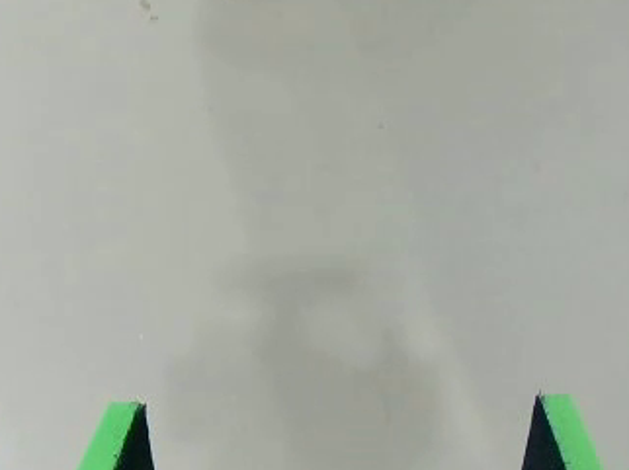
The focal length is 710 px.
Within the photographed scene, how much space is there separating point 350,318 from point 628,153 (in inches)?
7.71

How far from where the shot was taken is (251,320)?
435 mm

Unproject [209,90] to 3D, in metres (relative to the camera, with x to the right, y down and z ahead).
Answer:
(-0.066, -0.092, 0.442)

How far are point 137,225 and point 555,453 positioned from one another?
373 millimetres

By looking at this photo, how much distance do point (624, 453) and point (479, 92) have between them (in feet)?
0.782

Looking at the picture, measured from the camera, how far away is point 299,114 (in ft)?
1.419

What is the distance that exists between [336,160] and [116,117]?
151 mm

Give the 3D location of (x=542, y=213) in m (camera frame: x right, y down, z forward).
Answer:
(0.136, -0.011, 0.407)

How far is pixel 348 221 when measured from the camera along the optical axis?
42.6 cm

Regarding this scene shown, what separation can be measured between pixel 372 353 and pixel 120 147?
21.0cm

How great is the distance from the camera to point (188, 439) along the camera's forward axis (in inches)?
17.29

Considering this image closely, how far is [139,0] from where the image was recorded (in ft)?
1.482

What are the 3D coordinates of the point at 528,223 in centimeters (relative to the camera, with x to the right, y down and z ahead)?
(12.7, -0.5, 40.8)

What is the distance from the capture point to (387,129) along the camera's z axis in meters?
0.423

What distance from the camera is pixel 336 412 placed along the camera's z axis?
16.70 inches

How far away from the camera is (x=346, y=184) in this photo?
42.7 cm

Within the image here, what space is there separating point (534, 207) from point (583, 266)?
4.6cm

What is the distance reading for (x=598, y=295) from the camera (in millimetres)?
400
